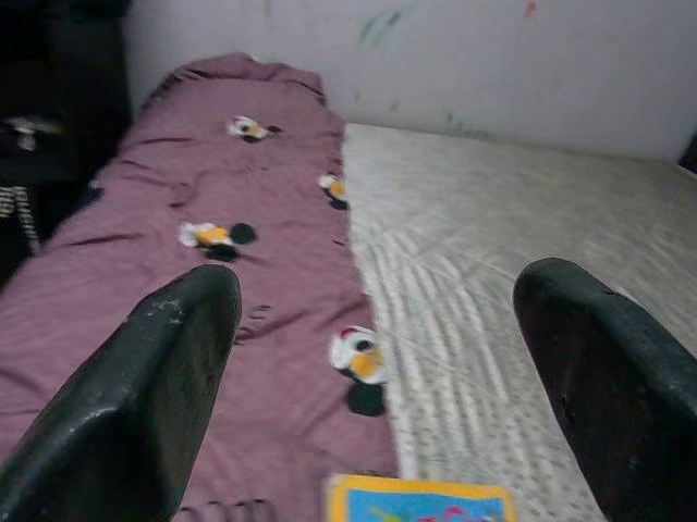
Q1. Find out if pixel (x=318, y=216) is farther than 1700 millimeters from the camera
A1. nope

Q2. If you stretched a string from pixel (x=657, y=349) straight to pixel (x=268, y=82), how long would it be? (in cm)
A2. approx. 128.0 centimeters

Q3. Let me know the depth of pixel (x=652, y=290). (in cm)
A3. approx. 83.6 centimeters

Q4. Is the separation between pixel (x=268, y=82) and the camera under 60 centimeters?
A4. nope

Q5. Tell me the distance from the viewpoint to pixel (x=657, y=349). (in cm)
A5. approx. 6.3 centimeters

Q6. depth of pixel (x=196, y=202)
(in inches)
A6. approx. 30.8 inches

